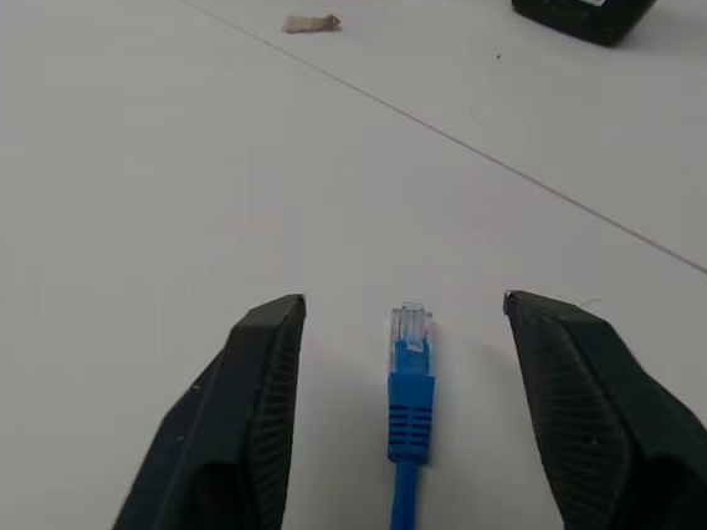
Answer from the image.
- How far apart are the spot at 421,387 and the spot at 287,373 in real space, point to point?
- Taking depth into account, the spot at 421,387 and the spot at 287,373 are 4.0 cm apart.
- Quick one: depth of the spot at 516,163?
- The range from the camera to the spot at 516,163 is 18.6 cm.
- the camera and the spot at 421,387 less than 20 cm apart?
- yes
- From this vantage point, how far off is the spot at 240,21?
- Looking through the camera, the spot at 240,21 is about 24.3 cm away.
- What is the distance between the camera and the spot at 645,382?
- The distance between the lens and the spot at 645,382 is 6.5 cm.
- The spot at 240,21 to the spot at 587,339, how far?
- A string stretched from the spot at 240,21 to the spot at 587,339 would measure 23.5 cm.
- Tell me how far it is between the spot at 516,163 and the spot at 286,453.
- A straight line from the spot at 516,163 to the spot at 286,453 would be 14.7 cm long.
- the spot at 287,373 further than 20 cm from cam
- no
